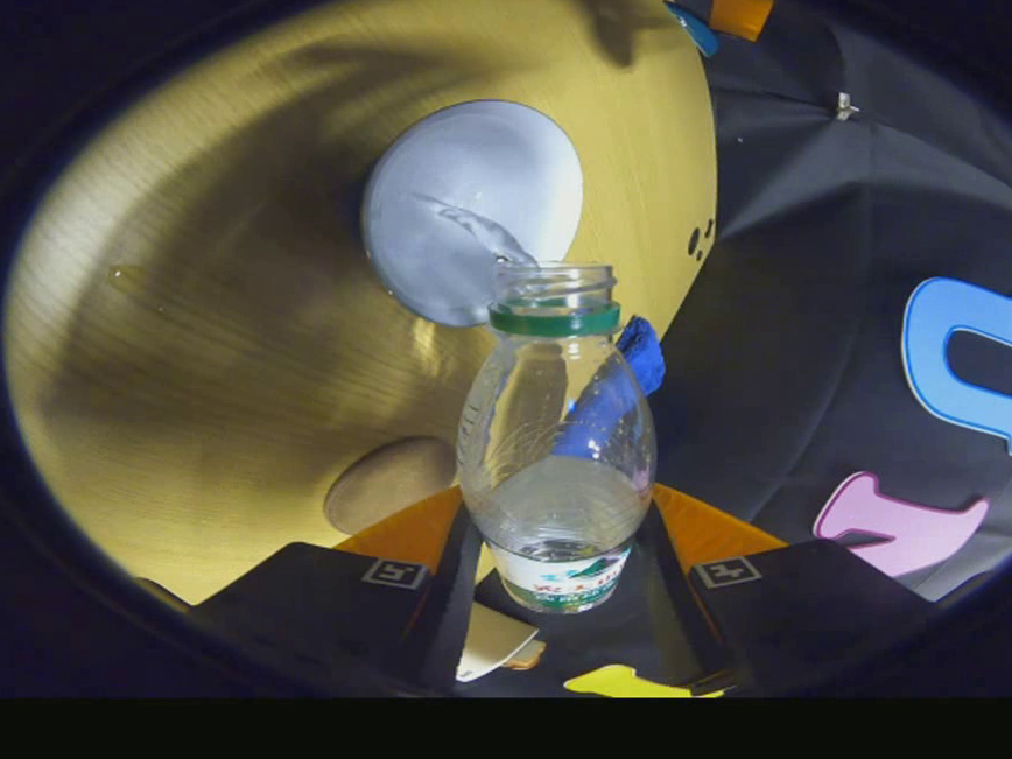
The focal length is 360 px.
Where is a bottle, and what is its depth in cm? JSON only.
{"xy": [553, 430], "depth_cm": 9.1}
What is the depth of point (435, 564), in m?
0.076
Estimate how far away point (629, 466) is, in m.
0.097
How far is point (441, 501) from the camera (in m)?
0.118
